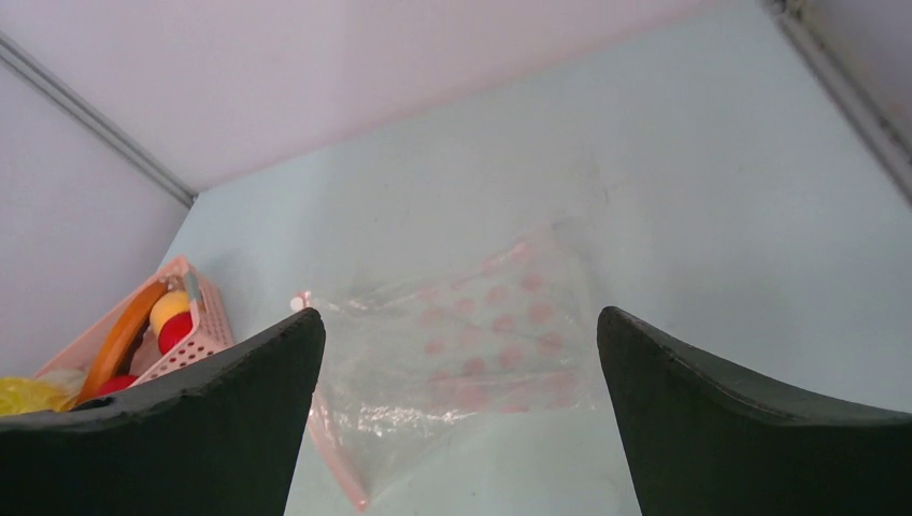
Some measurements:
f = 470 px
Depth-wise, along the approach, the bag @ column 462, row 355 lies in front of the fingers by 0.153 m.
